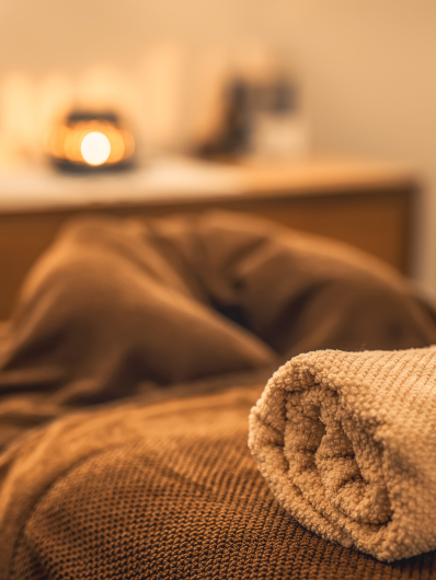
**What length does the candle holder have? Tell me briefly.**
0.4 feet or so.

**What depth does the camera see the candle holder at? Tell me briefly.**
Its depth is about 4.3 feet.

